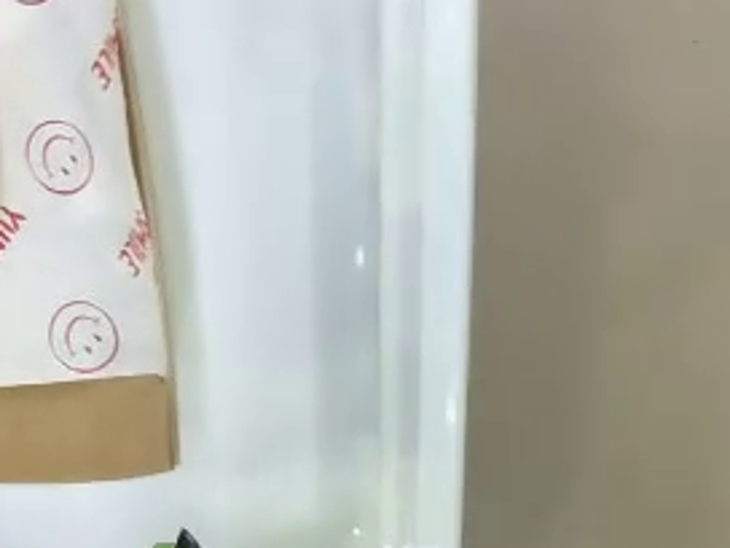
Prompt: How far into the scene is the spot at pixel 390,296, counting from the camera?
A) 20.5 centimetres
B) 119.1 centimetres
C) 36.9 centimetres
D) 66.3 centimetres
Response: A) 20.5 centimetres

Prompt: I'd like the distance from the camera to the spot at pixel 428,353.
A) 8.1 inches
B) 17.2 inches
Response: A) 8.1 inches

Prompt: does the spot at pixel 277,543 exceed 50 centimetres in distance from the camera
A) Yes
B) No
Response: B) No

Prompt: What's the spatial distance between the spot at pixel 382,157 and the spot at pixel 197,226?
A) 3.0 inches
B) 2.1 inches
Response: B) 2.1 inches

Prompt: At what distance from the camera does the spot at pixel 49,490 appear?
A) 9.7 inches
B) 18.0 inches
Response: A) 9.7 inches

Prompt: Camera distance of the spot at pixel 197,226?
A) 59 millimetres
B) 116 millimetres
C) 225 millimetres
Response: C) 225 millimetres

